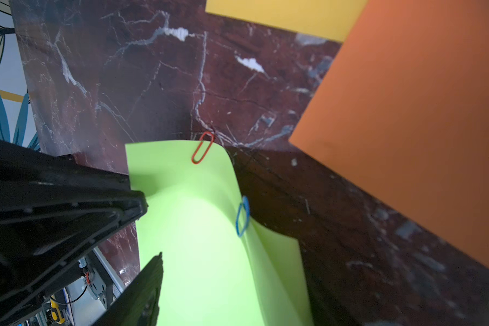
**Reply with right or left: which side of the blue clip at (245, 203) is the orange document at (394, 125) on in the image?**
Right.

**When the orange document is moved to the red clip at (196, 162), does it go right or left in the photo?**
Left.

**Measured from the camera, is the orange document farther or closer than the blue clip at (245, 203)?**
Closer.

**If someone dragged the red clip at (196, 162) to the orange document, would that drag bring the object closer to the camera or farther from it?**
Closer.

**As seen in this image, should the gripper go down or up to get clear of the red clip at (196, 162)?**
Down.

